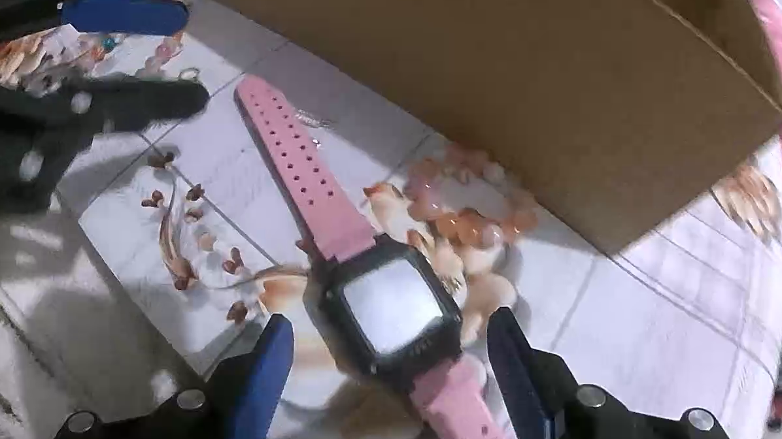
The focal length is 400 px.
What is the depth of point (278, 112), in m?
0.189
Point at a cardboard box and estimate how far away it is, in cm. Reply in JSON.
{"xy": [560, 29], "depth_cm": 12.1}
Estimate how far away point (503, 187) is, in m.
0.184
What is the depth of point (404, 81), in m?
0.188
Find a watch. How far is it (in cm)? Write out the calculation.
Position in the image: (397, 319)
Opposite edges: (339, 332), (432, 270)
Size in pixels = √((432 - 339)² + (332 - 270)²) = 112 px
Real size ≈ 4.4 cm
Distance from the camera = focal length · real size / size in pixels = 400 · 4.4 / 112 = 15.7 cm
